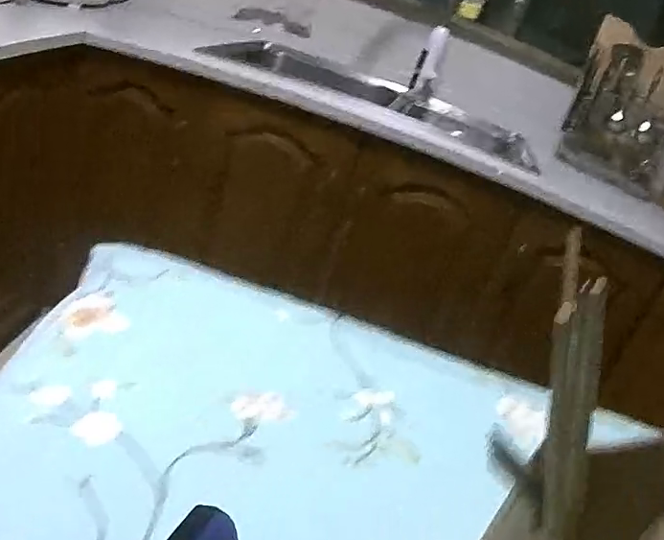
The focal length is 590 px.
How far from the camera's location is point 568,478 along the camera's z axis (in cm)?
19.1

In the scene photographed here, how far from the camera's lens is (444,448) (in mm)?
437

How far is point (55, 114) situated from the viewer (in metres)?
1.284

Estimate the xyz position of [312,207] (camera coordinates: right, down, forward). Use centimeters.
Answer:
(-4.3, -13.3, 126.9)

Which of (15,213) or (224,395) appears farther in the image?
(15,213)

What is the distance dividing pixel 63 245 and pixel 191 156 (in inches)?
17.97

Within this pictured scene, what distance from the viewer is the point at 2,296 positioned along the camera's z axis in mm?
1295

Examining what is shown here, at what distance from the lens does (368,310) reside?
1.340 m

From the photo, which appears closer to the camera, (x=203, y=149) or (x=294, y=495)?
(x=294, y=495)

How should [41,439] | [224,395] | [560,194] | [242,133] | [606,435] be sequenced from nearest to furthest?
[41,439] → [224,395] → [606,435] → [560,194] → [242,133]

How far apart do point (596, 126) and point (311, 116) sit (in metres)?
0.750

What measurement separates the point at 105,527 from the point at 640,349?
1.181 meters

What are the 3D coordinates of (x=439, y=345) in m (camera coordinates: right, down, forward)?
(0.246, 0.174, 1.338)

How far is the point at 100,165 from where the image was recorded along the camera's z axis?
1328 millimetres

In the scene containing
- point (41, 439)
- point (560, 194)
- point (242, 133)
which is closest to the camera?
point (41, 439)

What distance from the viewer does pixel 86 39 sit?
121.4cm

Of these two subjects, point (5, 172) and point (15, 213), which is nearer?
point (5, 172)

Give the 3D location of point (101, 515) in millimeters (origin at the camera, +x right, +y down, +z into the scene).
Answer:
(-139, 133, 302)

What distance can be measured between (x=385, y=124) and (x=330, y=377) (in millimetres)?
787

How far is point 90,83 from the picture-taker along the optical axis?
4.104ft

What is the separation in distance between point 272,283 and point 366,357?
2.830 ft

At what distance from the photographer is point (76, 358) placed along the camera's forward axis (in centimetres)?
40.6

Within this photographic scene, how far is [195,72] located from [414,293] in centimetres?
68.4
